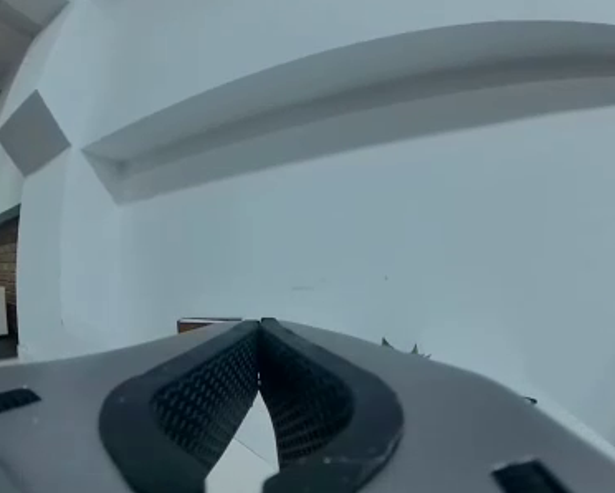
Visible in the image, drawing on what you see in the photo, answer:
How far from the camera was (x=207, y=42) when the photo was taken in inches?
17.22

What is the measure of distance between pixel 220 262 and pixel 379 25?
0.621 metres

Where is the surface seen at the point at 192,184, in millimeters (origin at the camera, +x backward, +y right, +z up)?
(-606, -306, 160)

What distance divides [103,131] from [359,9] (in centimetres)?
71.4

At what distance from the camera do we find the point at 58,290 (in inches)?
18.37

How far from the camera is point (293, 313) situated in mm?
550

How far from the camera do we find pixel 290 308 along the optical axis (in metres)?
0.551

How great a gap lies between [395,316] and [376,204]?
0.232 meters

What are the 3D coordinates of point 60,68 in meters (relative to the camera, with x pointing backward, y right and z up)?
(-0.397, -0.726, 0.503)

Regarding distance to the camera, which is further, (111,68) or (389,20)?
(111,68)

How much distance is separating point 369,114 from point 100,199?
797 mm

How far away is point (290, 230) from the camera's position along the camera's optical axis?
0.556 meters

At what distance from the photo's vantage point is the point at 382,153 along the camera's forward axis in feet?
1.713

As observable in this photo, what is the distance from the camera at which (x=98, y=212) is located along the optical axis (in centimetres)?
58.3

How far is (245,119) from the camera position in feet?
1.894

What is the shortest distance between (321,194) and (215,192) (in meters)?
0.268

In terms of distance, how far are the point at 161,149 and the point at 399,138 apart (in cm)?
66.2

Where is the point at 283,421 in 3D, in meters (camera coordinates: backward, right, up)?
(-0.096, -0.007, -0.072)

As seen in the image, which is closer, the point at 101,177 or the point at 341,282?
the point at 341,282

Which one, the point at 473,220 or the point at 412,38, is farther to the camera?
the point at 473,220

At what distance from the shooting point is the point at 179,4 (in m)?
0.469
